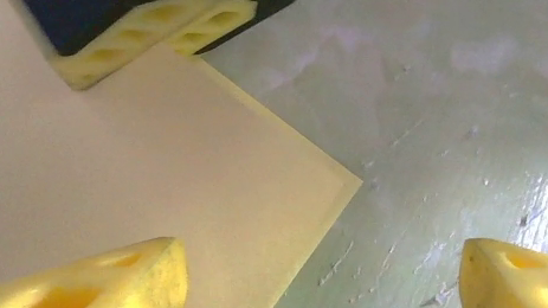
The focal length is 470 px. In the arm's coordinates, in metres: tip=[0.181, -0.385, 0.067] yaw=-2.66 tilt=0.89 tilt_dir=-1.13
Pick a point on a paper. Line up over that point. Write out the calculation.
Paper: at (58, 175)
Where the gripper would land: (313, 246)
Gap right in the image ≈ -0.082 m
Gap up in the image ≈ 0.019 m
Image right, in the arm's axes = (cos(yaw), sin(yaw)) = (cos(-2.66), sin(-2.66)) = (-0.886, -0.463)
Image up, in the arm's axes = (-sin(yaw), cos(yaw)) = (0.463, -0.886)
Move = gap right * image right + gap up * image up = -0.082 * (-0.886, -0.463) + 0.019 * (0.463, -0.886) = (0.081, 0.021) m
New position = tip + move = (0.181, -0.385) + (0.081, 0.021) = (0.262, -0.364) m
Length of the move = sqrt(0.081^2 + 0.021^2) = 0.084 m
Already lined up (within 0.02 m)? 0.084 >= 0.02, so no
